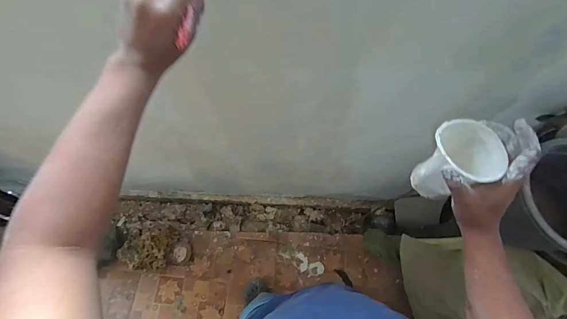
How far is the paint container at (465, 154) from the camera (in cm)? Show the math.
Endpoints: (413, 169), (508, 168)
Real size ≈ 13.0 cm
Size in pixels = √((508 − 413)² + (169 − 168)²) = 95 px
Focal length ≈ 320 px
Depth = focal length × real size / size in pixels = 320 × 13.0 / 95 = 43.8 cm
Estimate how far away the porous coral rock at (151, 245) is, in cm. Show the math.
Endpoints: (117, 257), (179, 235)
Real size ≈ 29.5 cm
Size in pixels = √((179 − 117)² + (257 − 235)²) = 66 px
Depth = focal length × real size / size in pixels = 320 × 29.5 / 66 = 143.0 cm
